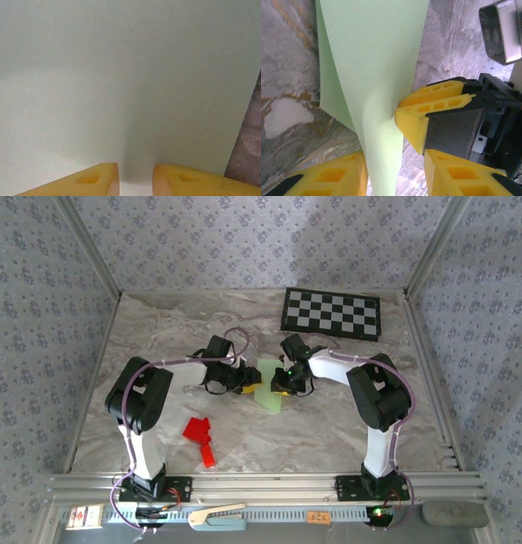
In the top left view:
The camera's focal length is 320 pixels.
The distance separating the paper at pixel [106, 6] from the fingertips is 5.1 centimetres.
